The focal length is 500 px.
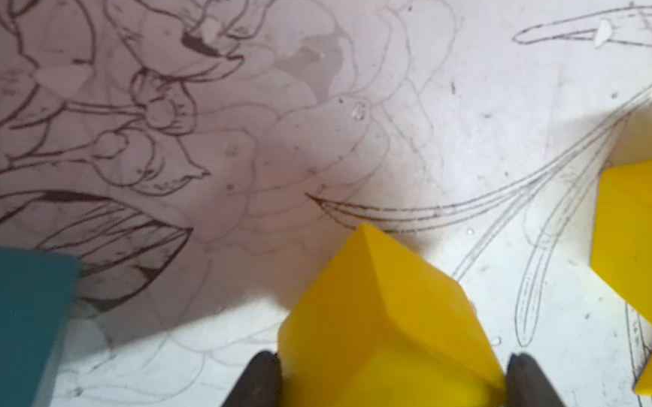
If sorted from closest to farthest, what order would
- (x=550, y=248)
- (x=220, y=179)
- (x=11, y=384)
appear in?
(x=11, y=384), (x=220, y=179), (x=550, y=248)

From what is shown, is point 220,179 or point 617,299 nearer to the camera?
point 220,179

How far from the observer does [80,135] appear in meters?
0.097

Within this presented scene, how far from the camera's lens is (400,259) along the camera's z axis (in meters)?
0.103

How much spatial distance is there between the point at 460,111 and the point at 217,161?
0.173ft

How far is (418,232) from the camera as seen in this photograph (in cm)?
12.2

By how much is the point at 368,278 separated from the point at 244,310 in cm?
3.7

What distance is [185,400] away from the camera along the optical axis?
0.421 feet

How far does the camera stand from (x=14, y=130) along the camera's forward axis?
0.095 m

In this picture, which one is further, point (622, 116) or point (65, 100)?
point (622, 116)

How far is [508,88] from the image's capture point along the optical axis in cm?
11.0

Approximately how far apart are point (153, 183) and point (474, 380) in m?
0.068

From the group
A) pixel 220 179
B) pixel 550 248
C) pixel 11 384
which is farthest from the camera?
pixel 550 248

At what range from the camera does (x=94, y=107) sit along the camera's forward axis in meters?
0.096

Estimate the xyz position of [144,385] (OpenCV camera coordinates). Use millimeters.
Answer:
(-38, 35, 124)

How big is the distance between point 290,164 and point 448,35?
4.2 cm

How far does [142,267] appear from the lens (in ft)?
0.366

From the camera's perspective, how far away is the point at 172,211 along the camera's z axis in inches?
4.23

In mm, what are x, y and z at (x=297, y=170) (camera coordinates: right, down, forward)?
(-6, -7, 109)

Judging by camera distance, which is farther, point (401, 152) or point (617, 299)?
point (617, 299)

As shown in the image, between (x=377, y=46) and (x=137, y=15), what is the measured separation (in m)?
0.044

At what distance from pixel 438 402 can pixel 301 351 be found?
0.088 ft

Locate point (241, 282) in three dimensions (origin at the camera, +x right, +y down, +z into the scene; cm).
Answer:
(-1.7, 1.5, 11.8)
